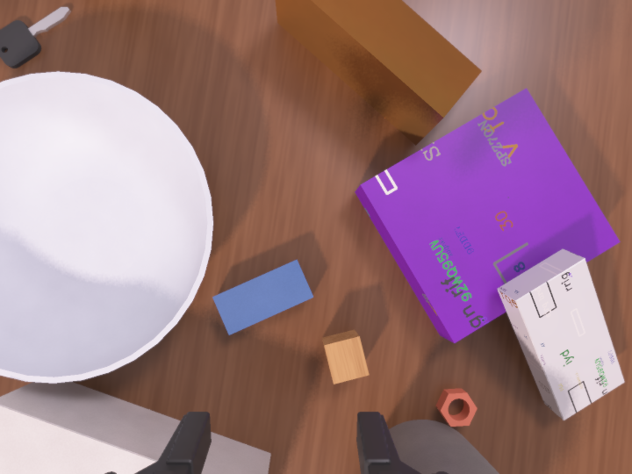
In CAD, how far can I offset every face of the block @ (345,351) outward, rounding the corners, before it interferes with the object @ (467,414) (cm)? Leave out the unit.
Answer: 5.1
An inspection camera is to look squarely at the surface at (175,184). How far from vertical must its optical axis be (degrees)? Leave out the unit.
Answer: 41
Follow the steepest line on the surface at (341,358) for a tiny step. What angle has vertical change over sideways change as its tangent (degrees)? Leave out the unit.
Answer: 0
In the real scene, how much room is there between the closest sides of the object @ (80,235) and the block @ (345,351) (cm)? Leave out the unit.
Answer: 7.7
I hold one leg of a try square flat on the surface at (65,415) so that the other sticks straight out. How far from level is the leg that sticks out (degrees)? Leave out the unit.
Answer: 0
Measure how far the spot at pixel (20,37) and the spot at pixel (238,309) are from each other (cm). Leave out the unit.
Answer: 21.5
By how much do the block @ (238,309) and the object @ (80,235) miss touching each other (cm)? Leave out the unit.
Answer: 1.6
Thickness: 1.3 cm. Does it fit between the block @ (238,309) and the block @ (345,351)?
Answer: yes
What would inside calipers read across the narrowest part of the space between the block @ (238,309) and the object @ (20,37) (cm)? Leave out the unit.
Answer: 18.7
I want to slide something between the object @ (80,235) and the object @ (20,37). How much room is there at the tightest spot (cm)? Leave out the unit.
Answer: 4.6
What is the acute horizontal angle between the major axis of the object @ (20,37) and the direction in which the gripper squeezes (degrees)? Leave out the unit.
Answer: 36
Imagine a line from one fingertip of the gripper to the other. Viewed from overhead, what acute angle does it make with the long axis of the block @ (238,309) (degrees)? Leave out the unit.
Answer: 24
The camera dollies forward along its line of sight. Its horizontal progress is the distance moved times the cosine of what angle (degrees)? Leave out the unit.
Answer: 87
